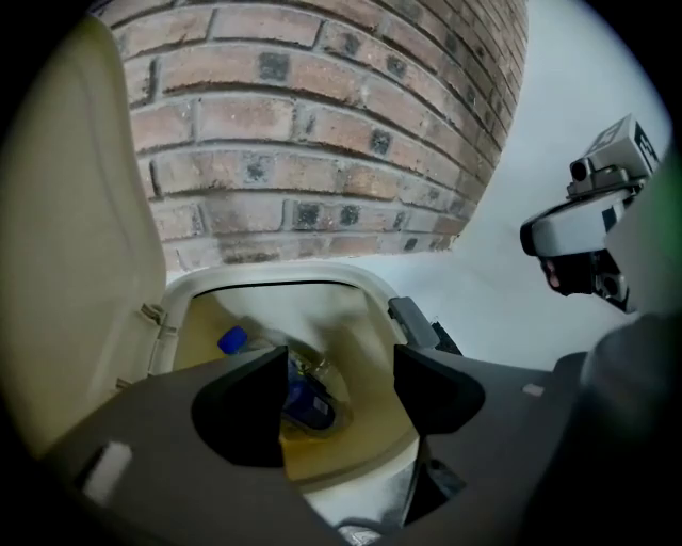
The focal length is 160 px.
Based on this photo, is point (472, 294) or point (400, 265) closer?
point (400, 265)

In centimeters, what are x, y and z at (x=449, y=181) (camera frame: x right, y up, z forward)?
(24.6, 20.4, 29.7)

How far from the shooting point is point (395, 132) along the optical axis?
0.627ft

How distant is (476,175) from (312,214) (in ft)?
1.47

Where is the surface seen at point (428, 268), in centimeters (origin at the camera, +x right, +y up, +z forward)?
(28.0, 1.1, 47.3)

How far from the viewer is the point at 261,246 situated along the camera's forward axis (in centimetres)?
23.7

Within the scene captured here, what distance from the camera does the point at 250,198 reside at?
18.5 centimetres

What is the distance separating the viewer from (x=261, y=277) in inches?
5.60

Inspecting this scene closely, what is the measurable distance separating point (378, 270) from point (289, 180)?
259 mm

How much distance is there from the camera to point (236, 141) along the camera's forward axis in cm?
13.2

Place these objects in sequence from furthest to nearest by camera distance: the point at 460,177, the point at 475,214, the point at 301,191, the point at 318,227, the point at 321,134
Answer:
the point at 475,214
the point at 460,177
the point at 318,227
the point at 301,191
the point at 321,134

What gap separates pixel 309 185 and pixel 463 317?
65.0cm

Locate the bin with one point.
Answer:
[372,427]

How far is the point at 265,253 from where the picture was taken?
0.25 m

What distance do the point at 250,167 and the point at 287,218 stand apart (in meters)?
0.09

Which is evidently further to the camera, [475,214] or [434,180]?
[475,214]

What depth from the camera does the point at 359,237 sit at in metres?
0.31

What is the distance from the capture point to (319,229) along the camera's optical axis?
0.856ft
